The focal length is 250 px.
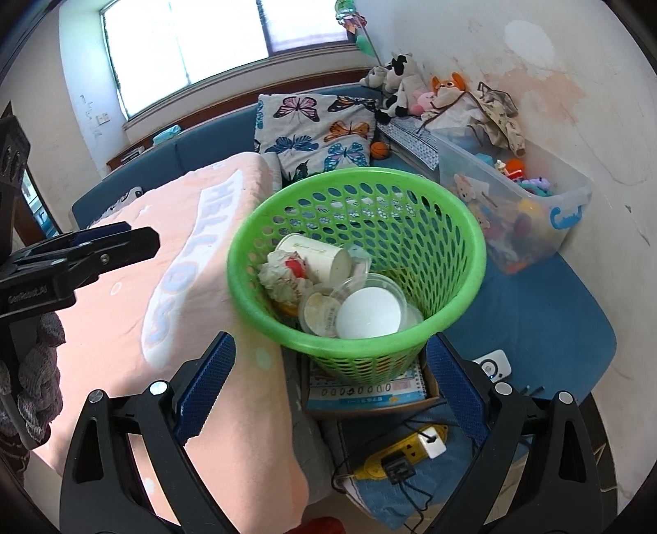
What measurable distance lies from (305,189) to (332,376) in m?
0.282

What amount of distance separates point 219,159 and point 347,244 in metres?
1.101

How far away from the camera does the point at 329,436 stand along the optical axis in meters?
0.390

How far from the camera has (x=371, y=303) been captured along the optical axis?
0.274 meters

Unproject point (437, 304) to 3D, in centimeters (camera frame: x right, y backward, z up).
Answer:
(14.6, -32.2, -5.4)

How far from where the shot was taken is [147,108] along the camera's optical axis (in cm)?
137.8

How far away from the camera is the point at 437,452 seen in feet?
0.866

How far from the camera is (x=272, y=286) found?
0.265m

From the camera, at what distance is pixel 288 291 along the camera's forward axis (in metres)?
0.269

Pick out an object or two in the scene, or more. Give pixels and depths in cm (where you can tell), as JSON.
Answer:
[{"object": "paper cup", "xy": [315, 254], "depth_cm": 29.9}, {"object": "notebook", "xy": [366, 390], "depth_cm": 36.6}, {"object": "peach blanket", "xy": [122, 312], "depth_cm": 24.1}, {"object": "crumpled white-and-red wrapper", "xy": [283, 273], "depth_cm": 26.2}, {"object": "green perforated basket", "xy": [472, 250], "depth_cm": 21.1}, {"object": "yellow power strip", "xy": [406, 452]}]

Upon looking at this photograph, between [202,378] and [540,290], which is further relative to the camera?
[540,290]

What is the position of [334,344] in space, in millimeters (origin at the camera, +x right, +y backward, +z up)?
(3, -169, -54)

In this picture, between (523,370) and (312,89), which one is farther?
(312,89)

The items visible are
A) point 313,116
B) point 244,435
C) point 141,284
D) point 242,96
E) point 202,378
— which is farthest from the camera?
point 242,96

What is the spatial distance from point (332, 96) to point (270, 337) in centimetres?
121.0

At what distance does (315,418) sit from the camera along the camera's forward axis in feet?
1.240

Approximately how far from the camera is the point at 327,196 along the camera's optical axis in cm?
35.3

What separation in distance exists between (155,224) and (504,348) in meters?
0.721
